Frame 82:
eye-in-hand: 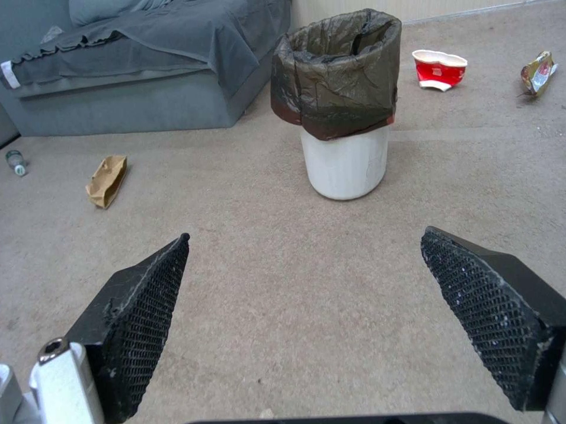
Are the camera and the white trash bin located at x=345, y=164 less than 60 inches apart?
yes
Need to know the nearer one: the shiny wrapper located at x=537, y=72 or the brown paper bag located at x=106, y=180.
the shiny wrapper
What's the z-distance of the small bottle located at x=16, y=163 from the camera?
approx. 51.2 inches
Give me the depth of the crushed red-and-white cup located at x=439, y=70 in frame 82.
approx. 37.1 inches
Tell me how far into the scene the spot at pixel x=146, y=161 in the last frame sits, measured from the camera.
approx. 43.2 inches
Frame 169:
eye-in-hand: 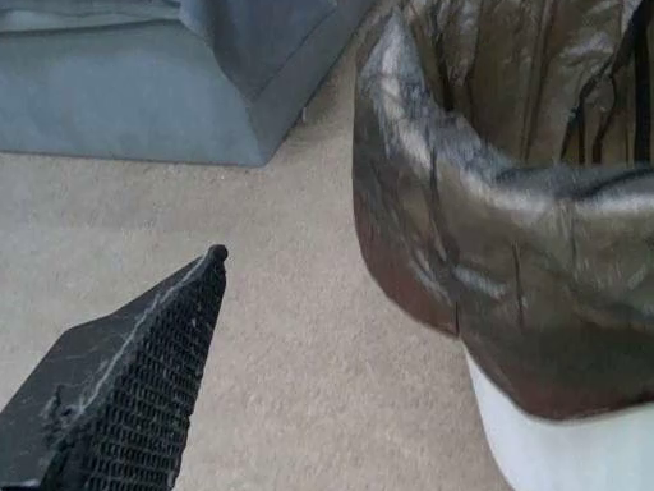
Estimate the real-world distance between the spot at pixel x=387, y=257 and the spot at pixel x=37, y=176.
approx. 33.7 inches
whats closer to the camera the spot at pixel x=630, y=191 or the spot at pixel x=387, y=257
the spot at pixel x=630, y=191
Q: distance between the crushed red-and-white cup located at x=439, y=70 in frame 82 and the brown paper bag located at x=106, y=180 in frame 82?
approx. 45.8 inches
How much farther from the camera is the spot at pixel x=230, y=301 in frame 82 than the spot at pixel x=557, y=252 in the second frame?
11.7 inches
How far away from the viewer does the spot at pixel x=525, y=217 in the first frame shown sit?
approx. 22.2 inches
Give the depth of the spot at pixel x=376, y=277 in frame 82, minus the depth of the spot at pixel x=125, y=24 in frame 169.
-12.4 inches
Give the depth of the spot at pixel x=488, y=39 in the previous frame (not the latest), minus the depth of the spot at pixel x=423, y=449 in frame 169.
22.7 inches
